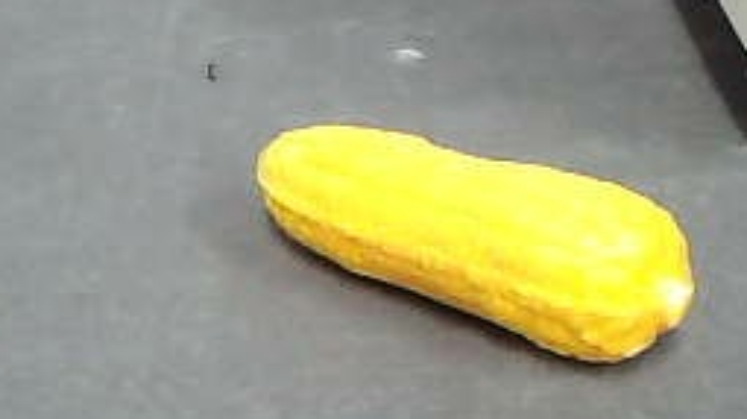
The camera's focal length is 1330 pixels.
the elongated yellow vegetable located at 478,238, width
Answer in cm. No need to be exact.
4 centimeters.
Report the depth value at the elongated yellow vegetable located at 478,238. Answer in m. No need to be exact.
0.34 meters.
